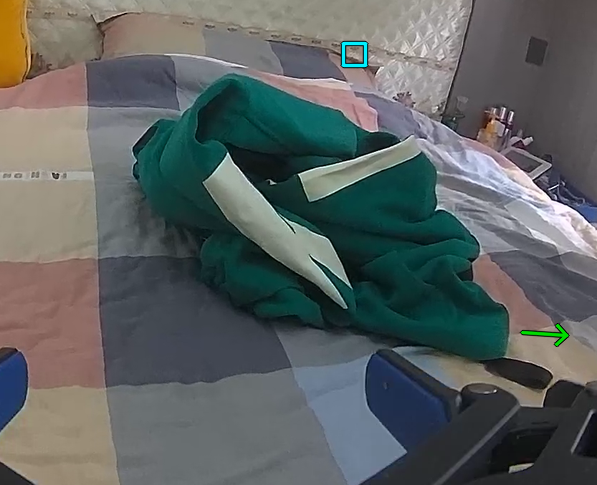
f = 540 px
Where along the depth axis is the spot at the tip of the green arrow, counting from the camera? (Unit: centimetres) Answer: 64.6 cm
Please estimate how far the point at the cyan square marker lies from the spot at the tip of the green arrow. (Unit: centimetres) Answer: 100.4 cm
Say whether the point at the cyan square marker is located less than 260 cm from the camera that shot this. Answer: Yes
